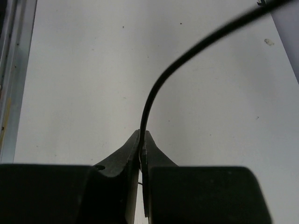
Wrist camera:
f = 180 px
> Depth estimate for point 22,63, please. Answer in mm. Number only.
371
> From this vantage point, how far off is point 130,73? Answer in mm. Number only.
413
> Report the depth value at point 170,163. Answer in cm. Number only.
8.6
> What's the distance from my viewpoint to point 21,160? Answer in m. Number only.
0.320
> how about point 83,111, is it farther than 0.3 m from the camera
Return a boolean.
True
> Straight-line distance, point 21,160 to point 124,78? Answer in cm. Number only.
25.1
